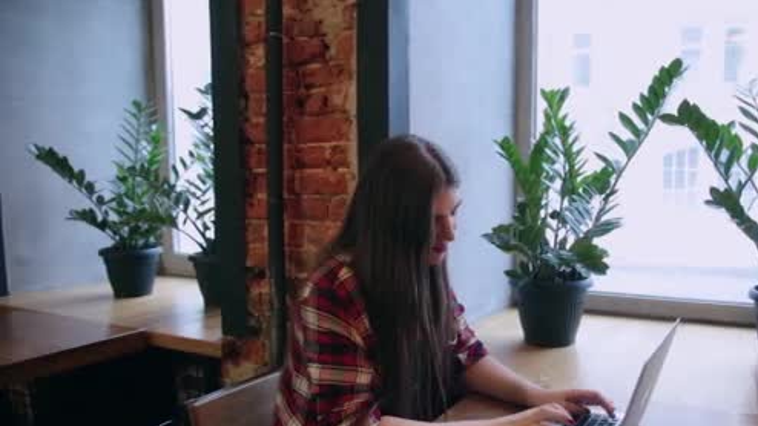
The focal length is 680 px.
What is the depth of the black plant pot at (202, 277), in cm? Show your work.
Edges: (199, 252), (218, 307)
Real size ~ 19.7 cm
Apparent size = sqrt((218 - 199)**2 + (307 - 252)**2) = 58 px
Depth = focal length * real size / apparent size = 680 * 19.7 / 58 = 231.0 cm
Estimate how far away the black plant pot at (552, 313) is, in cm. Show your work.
Edges: (515, 287), (590, 286)
Real size ~ 20.8 cm
Apparent size = sqrt((590 - 515)**2 + (287 - 286)**2) = 75 px
Depth = focal length * real size / apparent size = 680 * 20.8 / 75 = 188.6 cm
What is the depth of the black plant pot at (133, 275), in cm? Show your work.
Edges: (98, 253), (160, 253)
Real size ~ 23.1 cm
Apparent size = 160 - 98 = 62 px
Depth = focal length * real size / apparent size = 680 * 23.1 / 62 = 253.4 cm
